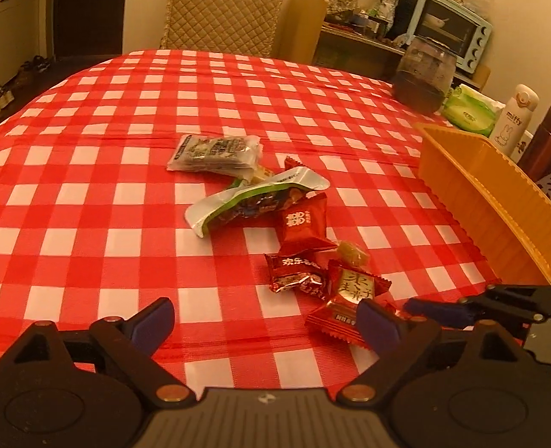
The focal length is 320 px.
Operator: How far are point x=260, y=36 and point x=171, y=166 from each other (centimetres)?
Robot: 103.3
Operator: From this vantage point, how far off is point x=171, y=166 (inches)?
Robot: 11.3
